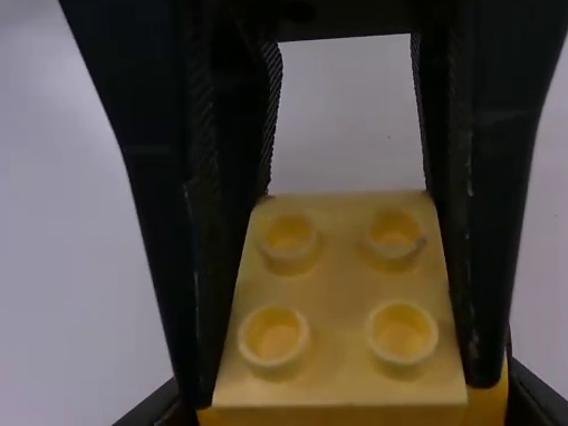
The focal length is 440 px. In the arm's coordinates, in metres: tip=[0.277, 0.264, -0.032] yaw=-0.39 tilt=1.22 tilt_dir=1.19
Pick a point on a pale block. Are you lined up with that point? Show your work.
Pale block: at (340, 296)
Where the gripper would land, going straight down: (353, 384)
Gap right in the image ≈ -0.001 m
Gap up in the image ≈ 0.001 m
Image right, in the arm's axes = (cos(yaw), sin(yaw)) = (cos(-0.39), sin(-0.39)) = (0.925, -0.380)
Image up, in the arm's axes = (-sin(yaw), cos(yaw)) = (0.380, 0.925)
Move = gap right · image right + gap up · image up = -0.001 · (0.925, -0.380) + 0.001 · (0.380, 0.925) = (-0.001, 0.001) m
Goal = tip + move = (0.277, 0.264) + (-0.001, 0.001) = (0.276, 0.265) m
Distance to move = √((-0.001)² + 0.001²) = 0.001 m
Lined up (within 0.02 m)? 0.001 < 0.02, so yes
